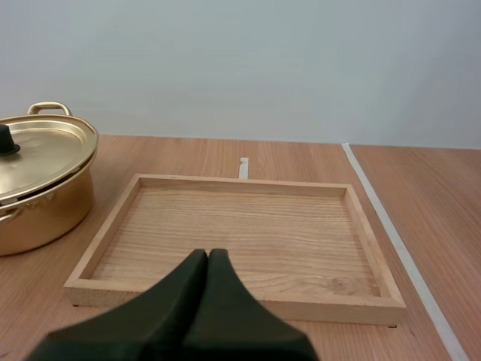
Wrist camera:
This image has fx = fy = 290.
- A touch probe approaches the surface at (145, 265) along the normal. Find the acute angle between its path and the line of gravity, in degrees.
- Around 0 deg.
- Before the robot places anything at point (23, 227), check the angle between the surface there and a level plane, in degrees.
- Around 78 deg.
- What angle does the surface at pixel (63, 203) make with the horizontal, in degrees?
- Around 76 deg.
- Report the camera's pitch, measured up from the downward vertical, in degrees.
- Around 55 deg.
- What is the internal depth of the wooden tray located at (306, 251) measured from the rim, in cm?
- Around 1.6 centimeters.
